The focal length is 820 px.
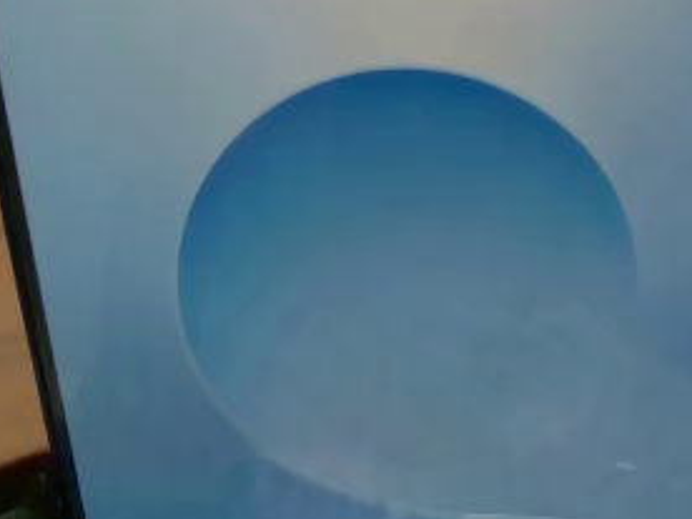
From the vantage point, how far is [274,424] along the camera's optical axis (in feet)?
0.277

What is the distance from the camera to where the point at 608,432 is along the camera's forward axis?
3.21 inches

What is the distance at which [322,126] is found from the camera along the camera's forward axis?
2.97 inches

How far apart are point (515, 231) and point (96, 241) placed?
0.040 metres

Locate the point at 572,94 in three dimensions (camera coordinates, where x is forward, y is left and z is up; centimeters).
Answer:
(7.2, -2.1, 1.5)

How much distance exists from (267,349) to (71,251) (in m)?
0.021

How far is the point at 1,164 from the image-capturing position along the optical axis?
0.079m

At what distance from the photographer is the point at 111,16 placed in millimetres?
74

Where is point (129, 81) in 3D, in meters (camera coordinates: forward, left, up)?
(0.076, 0.019, 0.016)

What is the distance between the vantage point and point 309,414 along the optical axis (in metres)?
0.084

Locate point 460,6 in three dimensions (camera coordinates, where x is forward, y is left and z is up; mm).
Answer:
(71, -10, 22)

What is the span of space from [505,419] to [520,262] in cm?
1.7

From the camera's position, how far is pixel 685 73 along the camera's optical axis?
71mm

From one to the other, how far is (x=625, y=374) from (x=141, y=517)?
53 mm

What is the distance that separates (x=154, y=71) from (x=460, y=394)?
0.139ft

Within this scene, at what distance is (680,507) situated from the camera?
83mm

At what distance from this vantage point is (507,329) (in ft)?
0.261
